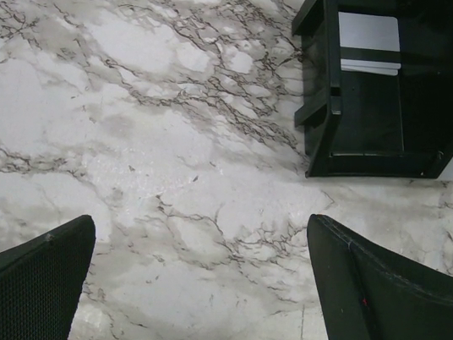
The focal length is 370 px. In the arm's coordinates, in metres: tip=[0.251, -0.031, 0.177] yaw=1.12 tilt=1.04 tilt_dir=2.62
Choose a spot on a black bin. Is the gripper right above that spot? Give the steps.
Black bin: pixel (388, 123)
Spot straight below the gripper: (182, 229)
Gap right in the image ≈ 0.195 m
Gap up in the image ≈ 0.101 m
Image right, in the arm's axes = (cos(yaw), sin(yaw)) = (cos(1.12), sin(1.12)) = (0.436, 0.900)
Image up, in the arm's axes = (-sin(yaw), cos(yaw)) = (-0.900, 0.436)
Move = gap right · image right + gap up · image up = 0.195 · (0.436, 0.900) + 0.101 · (-0.900, 0.436) = (-0.006, 0.220) m
Target = tip + move = (0.251, -0.031) + (-0.006, 0.220) = (0.245, 0.189) m
Length of the move = √((-0.006)² + 0.220²) = 0.220 m
Lined up (within 0.02 m)? 0.220 ≥ 0.02, so no
